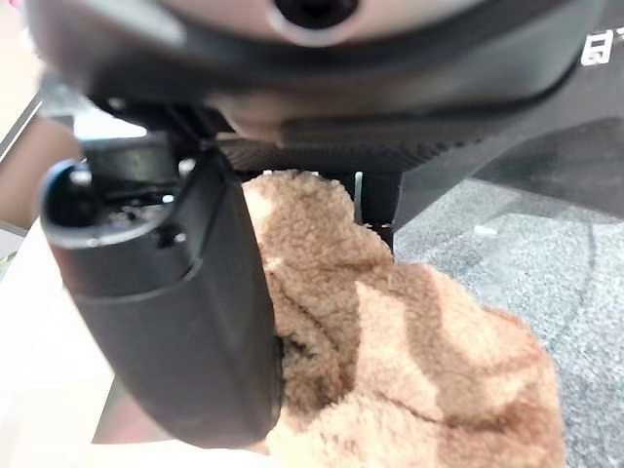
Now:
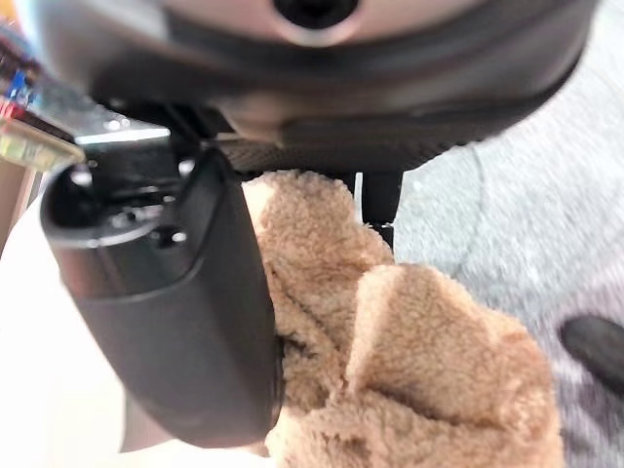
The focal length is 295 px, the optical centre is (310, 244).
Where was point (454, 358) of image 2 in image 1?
moved
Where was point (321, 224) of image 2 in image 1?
moved
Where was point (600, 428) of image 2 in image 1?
out of view
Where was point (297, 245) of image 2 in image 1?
moved
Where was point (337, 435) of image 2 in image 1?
moved
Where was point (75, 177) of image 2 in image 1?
on the gripper
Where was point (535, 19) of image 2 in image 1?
on the gripper
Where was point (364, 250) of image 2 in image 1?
moved
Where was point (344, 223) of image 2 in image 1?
moved
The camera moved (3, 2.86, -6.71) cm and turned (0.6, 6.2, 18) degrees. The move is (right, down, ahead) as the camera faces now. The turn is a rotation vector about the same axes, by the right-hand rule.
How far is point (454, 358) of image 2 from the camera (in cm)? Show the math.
Same point in image 1: it moved, so can't triangulate
Depth by eye: about 8.3 cm
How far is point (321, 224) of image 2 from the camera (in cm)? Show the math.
Same point in image 1: it moved, so can't triangulate
Depth by eye: about 8.9 cm
